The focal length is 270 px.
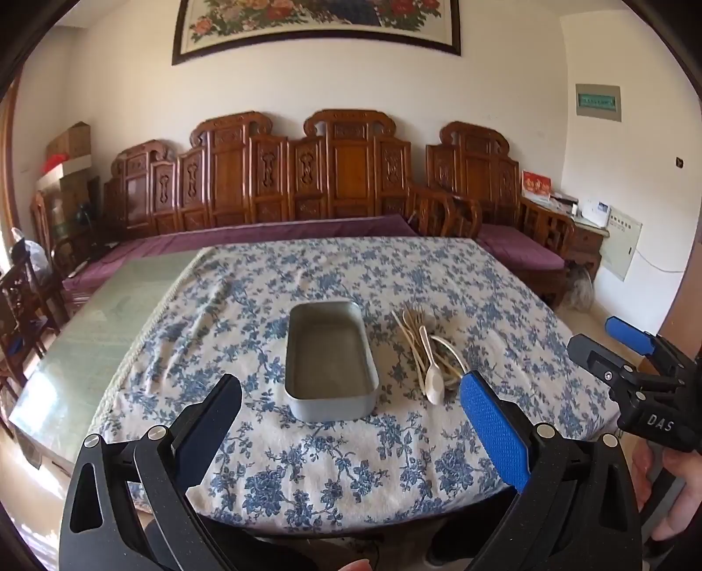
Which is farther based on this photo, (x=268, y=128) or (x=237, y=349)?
(x=268, y=128)

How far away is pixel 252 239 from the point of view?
3.975ft

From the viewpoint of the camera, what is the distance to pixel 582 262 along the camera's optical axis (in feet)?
4.218

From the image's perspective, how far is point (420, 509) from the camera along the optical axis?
0.779 ft

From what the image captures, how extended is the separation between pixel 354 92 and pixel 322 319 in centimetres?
144.0

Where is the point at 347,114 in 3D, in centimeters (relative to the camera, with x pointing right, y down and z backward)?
(-1.6, -103.9, -126.7)

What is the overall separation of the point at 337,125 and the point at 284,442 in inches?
60.06

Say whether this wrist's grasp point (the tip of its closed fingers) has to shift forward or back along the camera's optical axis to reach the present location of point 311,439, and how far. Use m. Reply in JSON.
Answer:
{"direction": "forward", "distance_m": 0.182}

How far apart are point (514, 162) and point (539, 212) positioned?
0.414 m

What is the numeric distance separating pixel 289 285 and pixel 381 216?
3.372 feet

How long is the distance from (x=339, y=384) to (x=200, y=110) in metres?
1.730

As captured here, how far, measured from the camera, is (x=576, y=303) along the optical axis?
1399mm

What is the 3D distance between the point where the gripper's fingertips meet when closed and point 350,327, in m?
0.376

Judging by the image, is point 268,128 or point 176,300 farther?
point 268,128

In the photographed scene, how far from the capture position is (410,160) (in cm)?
140.2

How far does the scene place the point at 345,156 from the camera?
4.496 feet

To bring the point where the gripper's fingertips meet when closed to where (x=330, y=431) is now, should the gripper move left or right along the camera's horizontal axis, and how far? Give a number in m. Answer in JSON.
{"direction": "left", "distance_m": 0.026}

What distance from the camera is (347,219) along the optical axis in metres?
1.451

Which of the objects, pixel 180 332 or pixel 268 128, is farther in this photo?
pixel 268 128

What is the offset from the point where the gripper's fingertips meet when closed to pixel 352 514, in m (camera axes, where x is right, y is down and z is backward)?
(0.003, 0.205, -0.101)

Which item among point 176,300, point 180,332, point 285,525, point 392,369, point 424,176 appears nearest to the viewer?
point 285,525

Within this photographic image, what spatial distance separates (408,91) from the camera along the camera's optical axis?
4.083 feet

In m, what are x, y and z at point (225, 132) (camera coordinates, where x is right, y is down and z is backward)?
(-0.725, -0.964, -1.229)

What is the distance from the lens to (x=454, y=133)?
1.353m

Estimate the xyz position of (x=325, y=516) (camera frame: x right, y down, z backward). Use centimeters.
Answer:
(-2.8, 24.2, -22.8)

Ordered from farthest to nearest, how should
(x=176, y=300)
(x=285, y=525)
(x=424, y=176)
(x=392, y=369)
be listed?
1. (x=424, y=176)
2. (x=176, y=300)
3. (x=392, y=369)
4. (x=285, y=525)

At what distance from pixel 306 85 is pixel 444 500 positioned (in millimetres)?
1786
